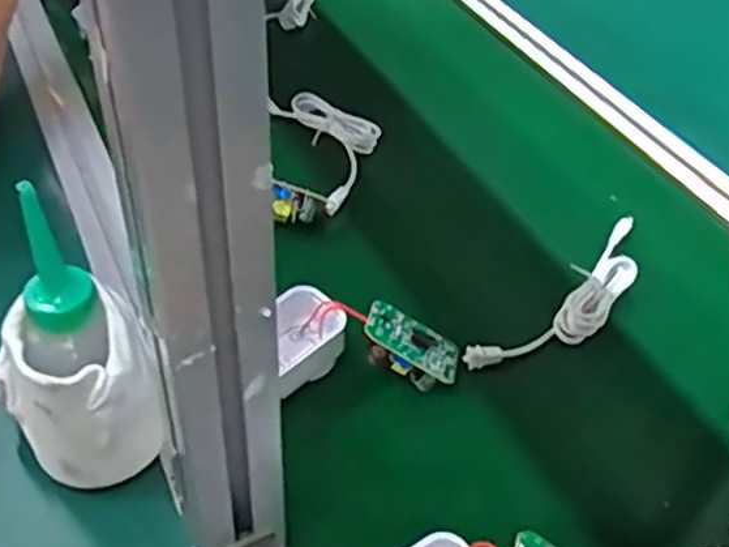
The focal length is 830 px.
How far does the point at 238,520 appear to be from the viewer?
376 mm

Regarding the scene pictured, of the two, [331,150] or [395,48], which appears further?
[395,48]

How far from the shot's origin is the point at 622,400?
0.480m

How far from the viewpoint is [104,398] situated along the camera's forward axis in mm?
386

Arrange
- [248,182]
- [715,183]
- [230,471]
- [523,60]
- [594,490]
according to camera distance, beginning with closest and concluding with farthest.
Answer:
[248,182], [230,471], [594,490], [715,183], [523,60]

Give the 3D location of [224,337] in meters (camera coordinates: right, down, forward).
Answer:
(-0.048, 0.022, 0.289)

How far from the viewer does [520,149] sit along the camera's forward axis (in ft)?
2.645

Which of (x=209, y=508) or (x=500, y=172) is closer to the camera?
(x=209, y=508)

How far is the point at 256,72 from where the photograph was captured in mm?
230

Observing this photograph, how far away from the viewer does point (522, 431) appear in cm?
47.8

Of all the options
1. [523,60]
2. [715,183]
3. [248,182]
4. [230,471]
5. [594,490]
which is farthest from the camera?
[523,60]

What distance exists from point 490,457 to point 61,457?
0.224 metres

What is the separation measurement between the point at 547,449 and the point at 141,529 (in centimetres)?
22.4

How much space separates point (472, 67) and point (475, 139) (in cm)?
7.1

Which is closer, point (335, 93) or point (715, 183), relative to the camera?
point (715, 183)

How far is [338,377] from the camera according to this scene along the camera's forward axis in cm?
49.9

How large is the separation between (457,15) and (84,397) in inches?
22.81

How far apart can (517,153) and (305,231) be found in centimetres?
29.4

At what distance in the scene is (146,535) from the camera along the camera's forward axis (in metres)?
0.443

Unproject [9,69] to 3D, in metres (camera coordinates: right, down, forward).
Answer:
(-0.285, -0.164, 0.673)

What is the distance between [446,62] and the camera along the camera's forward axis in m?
0.817

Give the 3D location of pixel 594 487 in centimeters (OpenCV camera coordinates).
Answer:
(12.5, 11.6, 45.1)

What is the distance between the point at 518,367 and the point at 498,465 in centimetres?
7.3
